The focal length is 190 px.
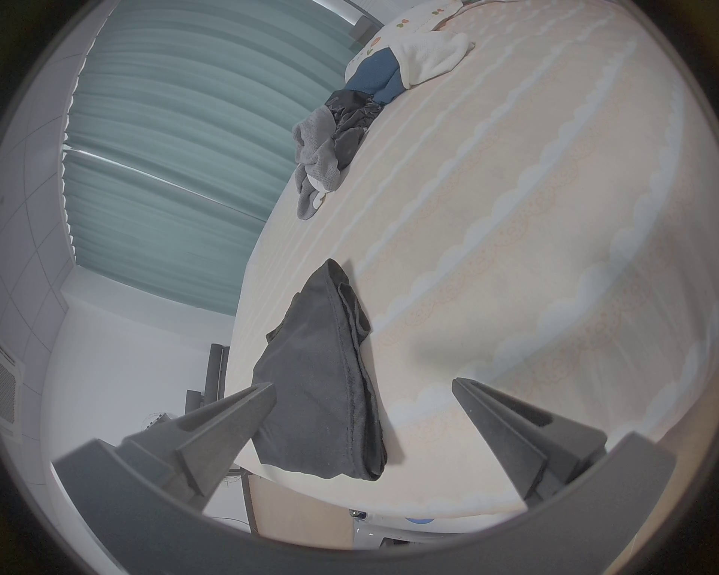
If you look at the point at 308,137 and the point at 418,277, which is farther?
the point at 308,137

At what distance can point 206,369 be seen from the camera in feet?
6.818

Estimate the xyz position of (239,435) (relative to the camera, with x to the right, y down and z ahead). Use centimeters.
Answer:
(-4.8, 5.9, 5.8)

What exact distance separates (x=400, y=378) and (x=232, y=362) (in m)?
1.006

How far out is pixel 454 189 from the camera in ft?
0.478

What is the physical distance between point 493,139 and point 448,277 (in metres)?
0.133

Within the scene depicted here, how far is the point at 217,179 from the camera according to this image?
1.216 meters

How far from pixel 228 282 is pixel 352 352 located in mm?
2411

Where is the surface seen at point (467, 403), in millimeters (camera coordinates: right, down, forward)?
(49, 52, 73)

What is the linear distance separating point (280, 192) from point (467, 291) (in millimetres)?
1736

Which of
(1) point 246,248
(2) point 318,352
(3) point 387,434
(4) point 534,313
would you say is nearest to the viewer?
(4) point 534,313

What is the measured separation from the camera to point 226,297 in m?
2.188

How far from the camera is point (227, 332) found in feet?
7.541

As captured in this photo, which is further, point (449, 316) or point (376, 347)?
point (376, 347)

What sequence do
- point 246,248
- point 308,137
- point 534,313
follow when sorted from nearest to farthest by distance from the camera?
point 534,313 < point 308,137 < point 246,248

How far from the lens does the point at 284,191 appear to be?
110.7cm

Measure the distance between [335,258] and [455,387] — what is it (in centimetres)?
22.3

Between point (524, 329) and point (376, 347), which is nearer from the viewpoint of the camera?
point (524, 329)

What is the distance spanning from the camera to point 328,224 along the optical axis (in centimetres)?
32.9

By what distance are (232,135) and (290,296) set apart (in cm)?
151.4

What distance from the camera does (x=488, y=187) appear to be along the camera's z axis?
0.121m

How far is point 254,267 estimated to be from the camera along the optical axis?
101.8 centimetres

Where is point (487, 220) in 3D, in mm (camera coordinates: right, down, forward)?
(91, -47, 117)
